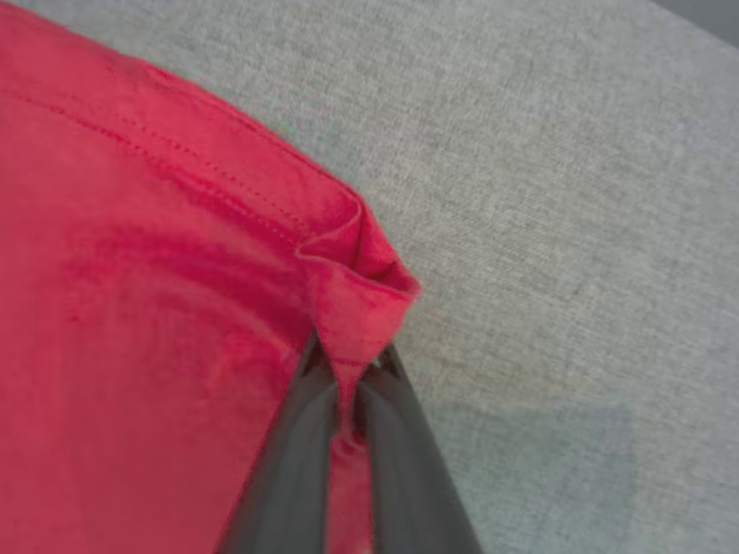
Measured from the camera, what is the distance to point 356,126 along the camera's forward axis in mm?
124

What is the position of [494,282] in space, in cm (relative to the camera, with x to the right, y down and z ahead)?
(3.7, 0.1, 12.8)

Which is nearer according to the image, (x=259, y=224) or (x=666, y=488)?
(x=259, y=224)

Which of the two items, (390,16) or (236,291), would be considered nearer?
(236,291)

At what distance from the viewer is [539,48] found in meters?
0.132

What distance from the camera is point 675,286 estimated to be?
13.6 centimetres

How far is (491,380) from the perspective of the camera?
127mm

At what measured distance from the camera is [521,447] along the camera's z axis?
12.7cm

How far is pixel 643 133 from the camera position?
0.137 m

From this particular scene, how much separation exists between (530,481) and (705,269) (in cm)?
8.7

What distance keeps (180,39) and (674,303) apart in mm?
171

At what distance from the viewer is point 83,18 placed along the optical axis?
4.43 inches

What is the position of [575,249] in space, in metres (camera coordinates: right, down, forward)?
(0.063, -0.009, 0.132)

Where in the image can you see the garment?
[358, 283]

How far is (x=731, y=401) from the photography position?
13.7cm

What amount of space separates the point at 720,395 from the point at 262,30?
7.12 inches

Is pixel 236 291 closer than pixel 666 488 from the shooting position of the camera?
Yes

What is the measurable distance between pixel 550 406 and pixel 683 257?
0.063 m
